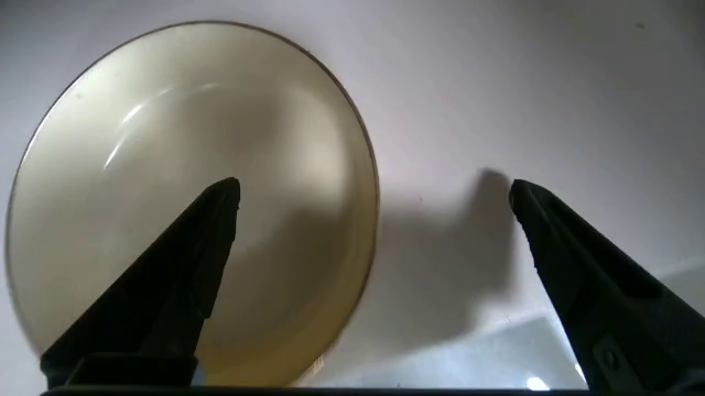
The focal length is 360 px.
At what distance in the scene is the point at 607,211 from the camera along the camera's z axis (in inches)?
5.63

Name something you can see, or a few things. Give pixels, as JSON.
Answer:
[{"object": "dish", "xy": [260, 244]}]
